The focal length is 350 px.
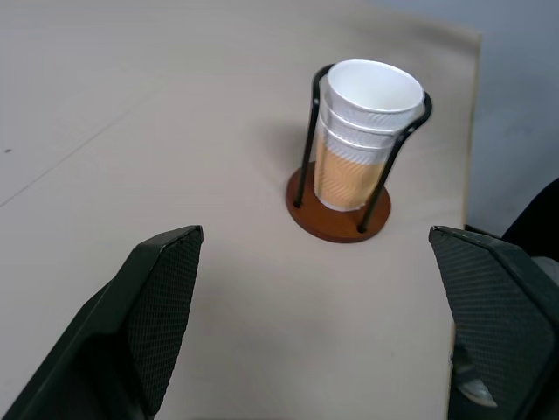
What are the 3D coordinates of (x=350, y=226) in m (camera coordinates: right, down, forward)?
(0.066, 0.014, 0.319)

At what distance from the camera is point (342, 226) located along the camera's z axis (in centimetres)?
31.8

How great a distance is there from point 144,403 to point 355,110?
0.716ft

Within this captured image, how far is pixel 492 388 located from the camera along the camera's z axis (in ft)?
0.241

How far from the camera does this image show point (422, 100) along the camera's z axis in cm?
24.1

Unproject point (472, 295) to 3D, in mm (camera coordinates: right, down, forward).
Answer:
(46, 20, 82)

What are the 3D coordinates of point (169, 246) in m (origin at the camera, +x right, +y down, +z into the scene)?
(-0.026, 0.008, 0.080)

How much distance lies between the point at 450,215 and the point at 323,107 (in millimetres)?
178

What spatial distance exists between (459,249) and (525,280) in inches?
0.85

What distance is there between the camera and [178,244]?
8.5 centimetres

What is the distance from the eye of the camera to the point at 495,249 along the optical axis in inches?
3.00

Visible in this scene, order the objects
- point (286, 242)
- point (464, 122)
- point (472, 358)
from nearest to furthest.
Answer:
1. point (472, 358)
2. point (286, 242)
3. point (464, 122)

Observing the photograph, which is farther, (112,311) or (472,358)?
(472,358)

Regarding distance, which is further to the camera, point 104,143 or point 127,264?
point 104,143

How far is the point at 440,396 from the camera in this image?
243 mm

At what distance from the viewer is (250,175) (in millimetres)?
359

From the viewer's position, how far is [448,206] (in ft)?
1.146

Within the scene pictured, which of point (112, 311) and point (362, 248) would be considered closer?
point (112, 311)

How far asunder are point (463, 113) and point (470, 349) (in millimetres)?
457

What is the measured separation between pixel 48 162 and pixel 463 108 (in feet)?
1.678

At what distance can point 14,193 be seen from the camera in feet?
1.071

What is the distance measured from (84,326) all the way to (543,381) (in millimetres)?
82

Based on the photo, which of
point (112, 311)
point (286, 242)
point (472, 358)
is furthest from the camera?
point (286, 242)
